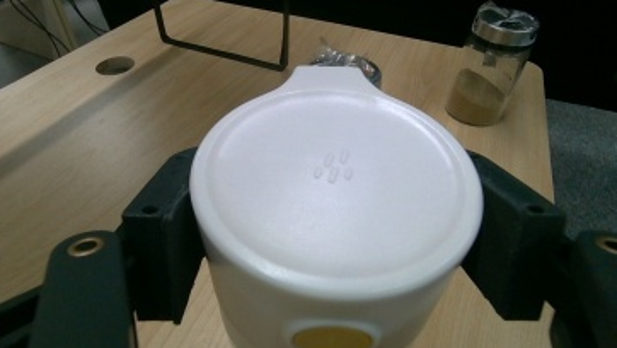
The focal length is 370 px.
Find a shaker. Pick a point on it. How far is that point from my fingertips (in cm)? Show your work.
Where the fingertips would meet: at (314, 174), depth ~ 11.4 cm
Shaker: at (336, 191), depth ~ 7.5 cm
Ahead = object depth - fingertip depth = 7.5 - 11.4 = -3.9 cm
Right of the fingertips ~ 0.1 cm
Down from the fingertips ~ 0.1 cm
Straight-line distance = sqrt(ahead**2 + right**2 + down**2) = sqrt((-3.9)**2 + 0.1**2 + 0.1**2) = 3.9 cm
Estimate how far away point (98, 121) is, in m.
0.486
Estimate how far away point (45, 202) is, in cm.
38.2
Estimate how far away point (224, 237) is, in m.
0.067
